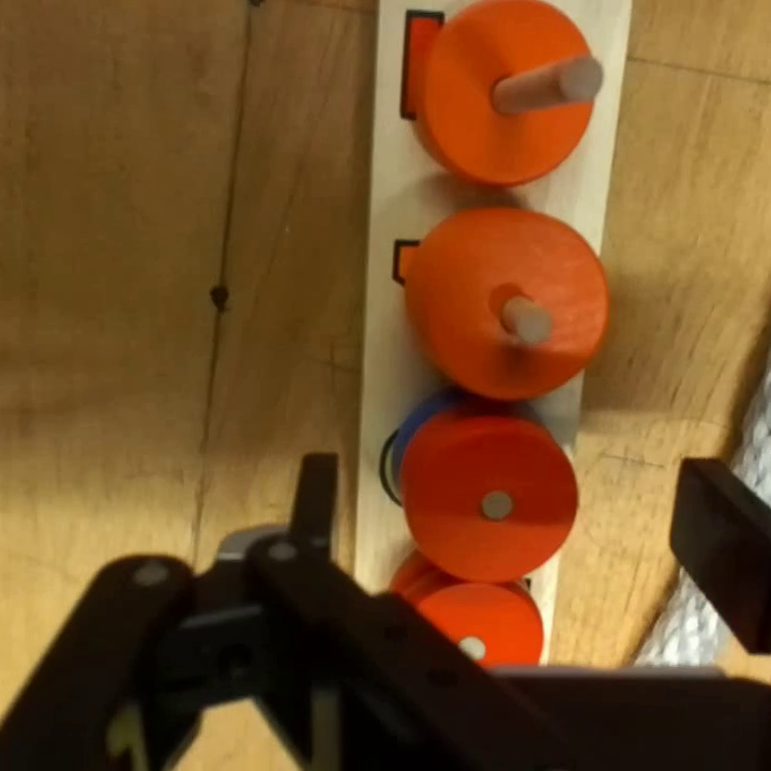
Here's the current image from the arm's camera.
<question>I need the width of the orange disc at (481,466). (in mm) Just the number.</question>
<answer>36</answer>
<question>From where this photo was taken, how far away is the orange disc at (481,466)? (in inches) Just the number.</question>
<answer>6.3</answer>
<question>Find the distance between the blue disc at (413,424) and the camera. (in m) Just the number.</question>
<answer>0.180</answer>
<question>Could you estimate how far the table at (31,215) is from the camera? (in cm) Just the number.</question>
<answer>17.7</answer>
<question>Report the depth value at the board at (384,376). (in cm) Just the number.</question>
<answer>18.7</answer>
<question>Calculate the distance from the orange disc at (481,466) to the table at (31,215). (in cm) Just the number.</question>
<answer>11.5</answer>
